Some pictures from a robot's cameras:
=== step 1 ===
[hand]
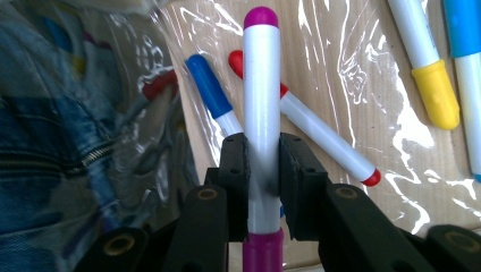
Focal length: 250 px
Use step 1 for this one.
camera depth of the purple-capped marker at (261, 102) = 10 centimetres
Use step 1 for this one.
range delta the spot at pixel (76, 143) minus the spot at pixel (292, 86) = 5 centimetres
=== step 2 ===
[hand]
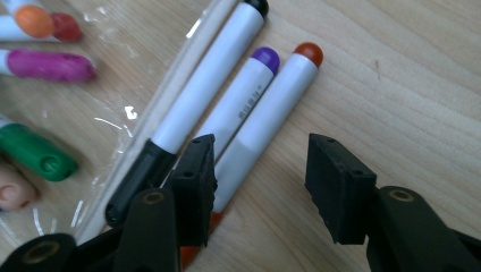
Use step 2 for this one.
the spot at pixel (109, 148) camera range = 14 centimetres
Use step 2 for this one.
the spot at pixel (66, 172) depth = 13 centimetres
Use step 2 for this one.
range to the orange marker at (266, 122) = 11 centimetres
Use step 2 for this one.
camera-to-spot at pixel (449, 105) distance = 11 centimetres
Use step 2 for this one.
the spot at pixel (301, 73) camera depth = 11 centimetres
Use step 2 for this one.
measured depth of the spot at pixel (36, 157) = 13 centimetres
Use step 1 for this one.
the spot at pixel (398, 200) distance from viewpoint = 19 centimetres
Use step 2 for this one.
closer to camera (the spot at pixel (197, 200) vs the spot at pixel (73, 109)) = the spot at pixel (197, 200)
